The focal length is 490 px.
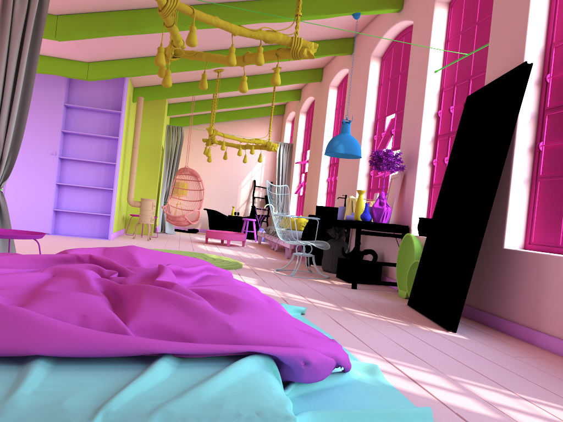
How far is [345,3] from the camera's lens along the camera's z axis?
21.9 feet

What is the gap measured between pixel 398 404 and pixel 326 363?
0.40 m

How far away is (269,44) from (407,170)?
3.79 meters

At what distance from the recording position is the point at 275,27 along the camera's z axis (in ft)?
25.1

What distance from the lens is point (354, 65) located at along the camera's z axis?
869 centimetres

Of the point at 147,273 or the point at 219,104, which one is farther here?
the point at 219,104

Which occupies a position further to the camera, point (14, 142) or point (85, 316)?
point (14, 142)

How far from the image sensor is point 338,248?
285 inches

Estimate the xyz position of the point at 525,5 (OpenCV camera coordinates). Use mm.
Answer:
(2129, -1843, 4258)

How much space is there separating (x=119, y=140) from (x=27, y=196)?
186 centimetres

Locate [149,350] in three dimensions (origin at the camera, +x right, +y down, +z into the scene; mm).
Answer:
(-451, 458, 1661)

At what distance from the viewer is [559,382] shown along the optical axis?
2.80 meters

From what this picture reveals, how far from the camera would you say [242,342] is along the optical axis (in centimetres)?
187

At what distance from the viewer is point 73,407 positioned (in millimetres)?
1364

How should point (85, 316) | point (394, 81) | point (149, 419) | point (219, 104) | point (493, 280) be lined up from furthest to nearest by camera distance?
point (219, 104)
point (394, 81)
point (493, 280)
point (85, 316)
point (149, 419)

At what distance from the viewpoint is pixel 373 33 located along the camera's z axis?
7943 millimetres

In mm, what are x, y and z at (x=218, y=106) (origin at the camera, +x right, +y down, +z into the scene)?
(-1599, -2803, 12383)

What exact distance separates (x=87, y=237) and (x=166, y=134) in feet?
14.6

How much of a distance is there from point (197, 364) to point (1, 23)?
4042 mm

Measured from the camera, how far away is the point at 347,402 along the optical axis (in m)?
2.14

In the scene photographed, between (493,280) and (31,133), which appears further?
(31,133)

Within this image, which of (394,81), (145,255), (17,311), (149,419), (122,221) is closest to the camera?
(149,419)

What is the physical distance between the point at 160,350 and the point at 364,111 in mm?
6888
